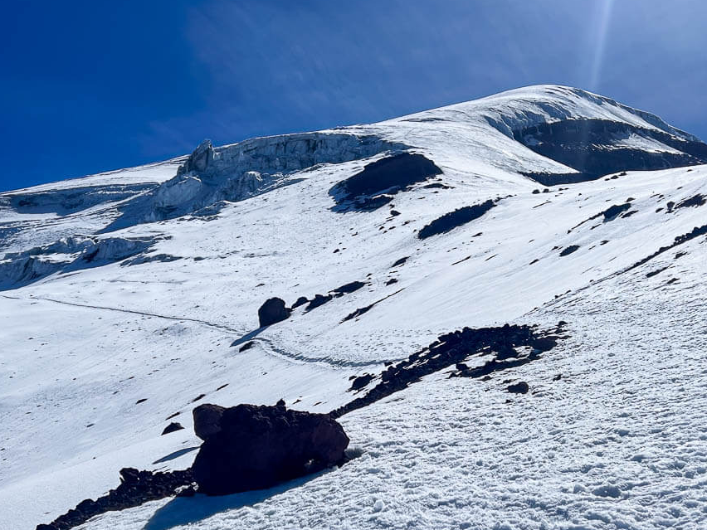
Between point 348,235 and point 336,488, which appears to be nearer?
point 336,488

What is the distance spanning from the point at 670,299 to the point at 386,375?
29.0ft

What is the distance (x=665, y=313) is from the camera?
52.6ft

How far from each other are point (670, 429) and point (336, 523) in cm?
548

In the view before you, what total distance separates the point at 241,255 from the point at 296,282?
19404mm

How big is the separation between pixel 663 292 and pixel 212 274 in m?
50.2

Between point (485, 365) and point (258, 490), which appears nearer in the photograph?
point (258, 490)

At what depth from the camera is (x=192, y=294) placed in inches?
2165

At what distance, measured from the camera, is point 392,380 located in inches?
738

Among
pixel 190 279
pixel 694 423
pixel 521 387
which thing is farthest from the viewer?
pixel 190 279

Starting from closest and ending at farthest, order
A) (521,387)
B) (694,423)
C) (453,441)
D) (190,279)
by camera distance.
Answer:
(694,423), (453,441), (521,387), (190,279)

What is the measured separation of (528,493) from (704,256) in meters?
14.7

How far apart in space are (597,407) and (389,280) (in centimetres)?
2945

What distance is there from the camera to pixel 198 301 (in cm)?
5164

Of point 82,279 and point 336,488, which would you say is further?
point 82,279

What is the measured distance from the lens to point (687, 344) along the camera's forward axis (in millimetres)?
13362

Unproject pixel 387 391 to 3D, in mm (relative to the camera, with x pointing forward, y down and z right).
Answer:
(17447, 3574, 1003)

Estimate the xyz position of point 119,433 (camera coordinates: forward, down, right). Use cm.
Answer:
(2529, 668, -926)

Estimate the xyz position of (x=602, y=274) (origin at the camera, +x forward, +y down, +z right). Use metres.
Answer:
(23.79, 0.37, 9.84)

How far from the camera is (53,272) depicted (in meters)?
79.9

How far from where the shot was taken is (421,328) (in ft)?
83.8

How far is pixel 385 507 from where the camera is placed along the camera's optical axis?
376 inches

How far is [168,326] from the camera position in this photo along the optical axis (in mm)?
44314
